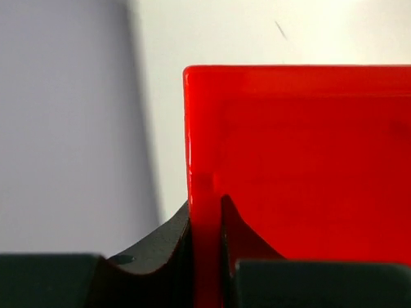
Of the spot at pixel (272, 182) and the spot at pixel (220, 74), the more distant from the viewpoint is the spot at pixel (272, 182).
As the crow flies, the spot at pixel (60, 91) to the red wall at (206, 207) is 44.2 cm.
Measured in 3D, the distance from the spot at pixel (152, 47) to the spot at pixel (396, 134) is 37.4 cm.
The red wall at (206, 207) appears at a camera distance of 10.3 cm.
The distance between the camera and the spot at pixel (181, 69) comes out to 41.7 cm.
The spot at pixel (271, 235) sits 16.0 cm from the camera.
The camera is separated from the spot at pixel (396, 134) by 14.7 cm.
